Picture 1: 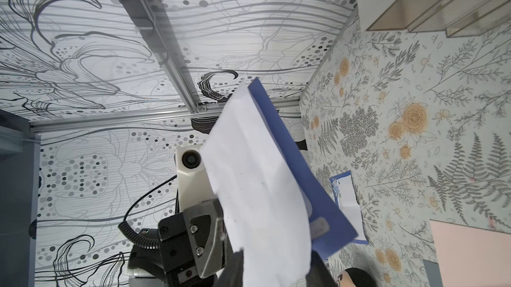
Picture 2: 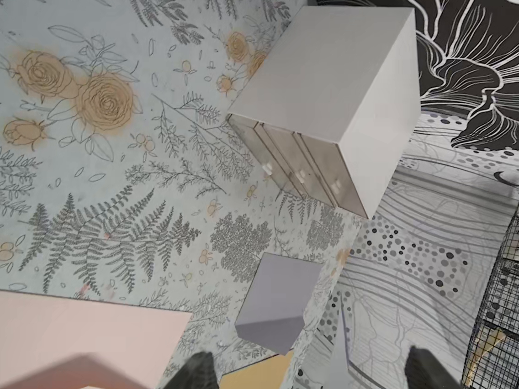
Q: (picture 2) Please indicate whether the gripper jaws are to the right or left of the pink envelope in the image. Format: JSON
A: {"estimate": "right"}
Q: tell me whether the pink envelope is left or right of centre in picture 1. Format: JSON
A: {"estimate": "right"}
